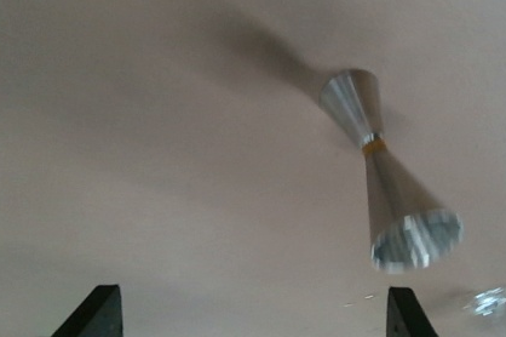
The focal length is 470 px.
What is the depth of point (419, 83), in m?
0.321
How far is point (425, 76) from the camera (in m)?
0.318
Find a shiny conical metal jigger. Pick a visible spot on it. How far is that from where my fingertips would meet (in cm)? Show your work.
Where the fingertips would meet: pixel (254, 316), depth ≈ 16.4 cm
Shiny conical metal jigger: pixel (415, 230), depth ≈ 23.4 cm
Forward = object depth - fingertip depth = 23.4 - 16.4 = 7.0 cm
Right of the fingertips ≈ 7.6 cm
Down from the fingertips ≈ -1.6 cm
Total distance = sqrt(forward^2 + right^2 + down^2) = sqrt(7.0^2 + 7.6^2 + (-1.6)^2) = 10.5 cm
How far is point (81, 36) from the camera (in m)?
0.244
